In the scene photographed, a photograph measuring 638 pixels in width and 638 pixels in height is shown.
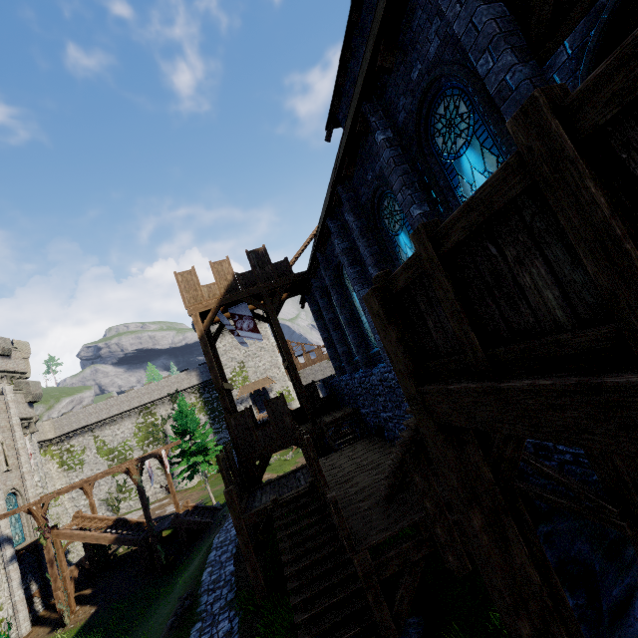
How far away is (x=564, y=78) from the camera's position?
3.80 meters

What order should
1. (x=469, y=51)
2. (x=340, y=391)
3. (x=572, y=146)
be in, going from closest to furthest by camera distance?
(x=572, y=146)
(x=469, y=51)
(x=340, y=391)

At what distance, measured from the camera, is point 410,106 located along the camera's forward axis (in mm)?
6535

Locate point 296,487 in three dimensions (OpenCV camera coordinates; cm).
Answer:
(-84, 630, 1189)

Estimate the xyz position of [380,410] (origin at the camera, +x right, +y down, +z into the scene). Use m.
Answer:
(2.47, 3.68, 12.88)

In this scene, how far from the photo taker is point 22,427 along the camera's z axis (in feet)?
87.7

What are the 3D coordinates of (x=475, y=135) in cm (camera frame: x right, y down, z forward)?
(265, -312, 542)

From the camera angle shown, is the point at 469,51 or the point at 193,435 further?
the point at 193,435

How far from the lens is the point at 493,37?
408 cm

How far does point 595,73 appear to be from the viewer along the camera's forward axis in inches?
42.2

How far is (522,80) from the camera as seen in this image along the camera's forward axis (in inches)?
155

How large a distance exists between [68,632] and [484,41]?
31.9m

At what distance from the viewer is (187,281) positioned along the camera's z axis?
672 inches

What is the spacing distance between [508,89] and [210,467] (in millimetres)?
33756

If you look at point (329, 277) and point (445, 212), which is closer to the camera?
point (445, 212)

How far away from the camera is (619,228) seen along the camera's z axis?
1127mm

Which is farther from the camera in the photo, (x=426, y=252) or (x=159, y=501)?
(x=159, y=501)

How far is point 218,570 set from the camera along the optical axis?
1377 cm

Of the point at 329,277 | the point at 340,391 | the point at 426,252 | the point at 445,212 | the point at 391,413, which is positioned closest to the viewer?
the point at 426,252

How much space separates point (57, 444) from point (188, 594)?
47.0m

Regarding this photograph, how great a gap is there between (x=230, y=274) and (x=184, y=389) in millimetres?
38606

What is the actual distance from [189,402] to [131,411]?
8.38 metres

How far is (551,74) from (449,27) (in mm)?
2194
